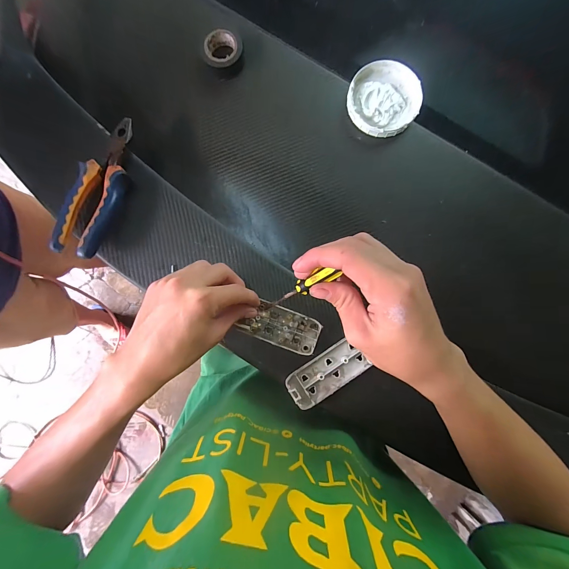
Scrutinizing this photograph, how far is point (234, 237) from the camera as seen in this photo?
349 mm

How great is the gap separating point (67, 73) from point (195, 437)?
19.47 inches

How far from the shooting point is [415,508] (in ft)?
0.96

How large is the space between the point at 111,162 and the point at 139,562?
0.38 metres

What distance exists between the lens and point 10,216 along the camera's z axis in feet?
1.90

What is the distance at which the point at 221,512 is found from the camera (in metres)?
0.20

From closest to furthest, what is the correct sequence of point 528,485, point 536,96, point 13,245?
point 528,485 → point 536,96 → point 13,245

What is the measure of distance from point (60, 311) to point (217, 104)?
713mm

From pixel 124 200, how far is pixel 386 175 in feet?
1.11

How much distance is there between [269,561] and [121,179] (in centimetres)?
38.6

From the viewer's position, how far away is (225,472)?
0.23 m

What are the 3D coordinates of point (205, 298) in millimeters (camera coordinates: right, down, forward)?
(-69, 12, 241)

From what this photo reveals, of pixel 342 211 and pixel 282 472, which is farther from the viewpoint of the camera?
pixel 342 211

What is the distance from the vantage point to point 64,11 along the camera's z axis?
15.05 inches

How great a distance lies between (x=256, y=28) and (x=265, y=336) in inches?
17.07

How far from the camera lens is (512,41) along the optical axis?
34.9cm

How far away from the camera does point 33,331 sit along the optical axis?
0.67m

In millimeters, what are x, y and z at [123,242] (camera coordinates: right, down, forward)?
(-196, -51, 336)

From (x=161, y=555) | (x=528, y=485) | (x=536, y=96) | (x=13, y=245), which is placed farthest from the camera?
(x=13, y=245)

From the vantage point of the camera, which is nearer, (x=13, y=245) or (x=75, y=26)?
(x=75, y=26)

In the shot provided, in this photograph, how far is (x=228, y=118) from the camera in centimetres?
38.9

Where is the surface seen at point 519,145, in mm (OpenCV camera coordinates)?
(319, -189, 374)
